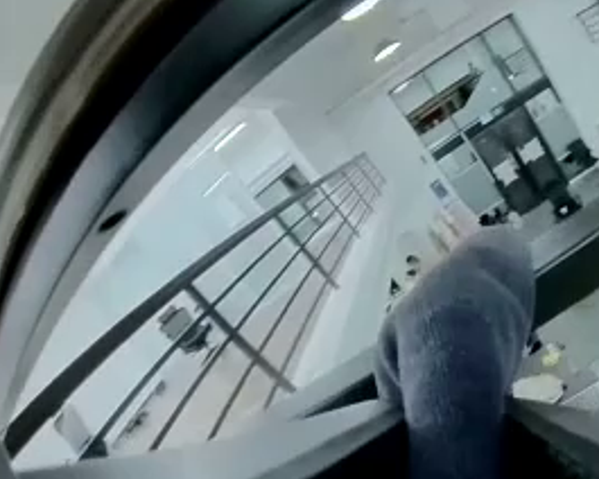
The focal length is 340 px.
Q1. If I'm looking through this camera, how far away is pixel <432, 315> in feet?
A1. roughly 0.4 ft

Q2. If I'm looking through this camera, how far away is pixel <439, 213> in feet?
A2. roughly 27.1 ft

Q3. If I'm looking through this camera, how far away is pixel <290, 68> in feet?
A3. roughly 20.4 ft

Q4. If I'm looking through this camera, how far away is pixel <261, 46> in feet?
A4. roughly 0.5 ft

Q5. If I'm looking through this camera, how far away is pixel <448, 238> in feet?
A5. roughly 27.1 ft

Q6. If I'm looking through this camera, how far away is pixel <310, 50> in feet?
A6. roughly 19.6 ft

